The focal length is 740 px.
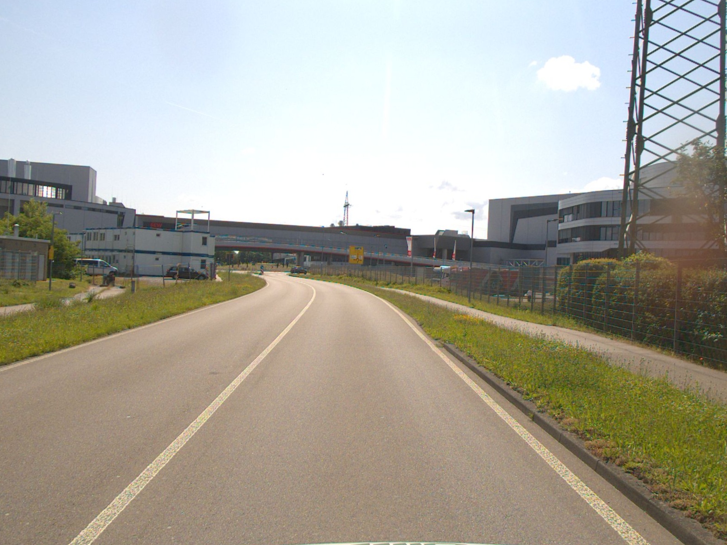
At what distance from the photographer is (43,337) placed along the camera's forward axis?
1356cm

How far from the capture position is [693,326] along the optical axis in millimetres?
16008

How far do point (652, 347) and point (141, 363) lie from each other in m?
11.1

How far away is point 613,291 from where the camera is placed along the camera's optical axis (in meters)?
20.1

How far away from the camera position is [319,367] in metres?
11.6

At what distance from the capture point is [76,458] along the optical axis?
6.02 metres

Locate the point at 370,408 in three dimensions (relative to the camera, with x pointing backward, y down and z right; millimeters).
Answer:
(-8308, 1448, 76)

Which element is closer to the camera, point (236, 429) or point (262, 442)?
point (262, 442)

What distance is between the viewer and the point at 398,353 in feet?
45.3

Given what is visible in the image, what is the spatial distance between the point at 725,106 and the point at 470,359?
24.1m

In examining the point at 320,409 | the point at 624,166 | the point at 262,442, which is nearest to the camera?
the point at 262,442

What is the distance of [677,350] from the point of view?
1556 cm

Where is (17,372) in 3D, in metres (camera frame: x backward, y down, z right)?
(-10.53, 1.35, -4.88)

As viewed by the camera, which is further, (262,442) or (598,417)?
(598,417)

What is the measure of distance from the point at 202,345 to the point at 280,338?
2.15 m

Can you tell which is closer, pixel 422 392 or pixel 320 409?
pixel 320 409

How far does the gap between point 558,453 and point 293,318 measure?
16.6 meters

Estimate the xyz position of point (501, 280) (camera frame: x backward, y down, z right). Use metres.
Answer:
(-39.97, 0.40, 7.43)

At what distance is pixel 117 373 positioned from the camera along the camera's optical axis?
1047 centimetres

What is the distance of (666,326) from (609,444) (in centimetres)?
1227

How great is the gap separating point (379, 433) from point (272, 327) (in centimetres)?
1224

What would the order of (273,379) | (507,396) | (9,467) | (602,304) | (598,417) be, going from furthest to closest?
(602,304) → (273,379) → (507,396) → (598,417) → (9,467)

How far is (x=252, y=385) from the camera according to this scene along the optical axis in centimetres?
989
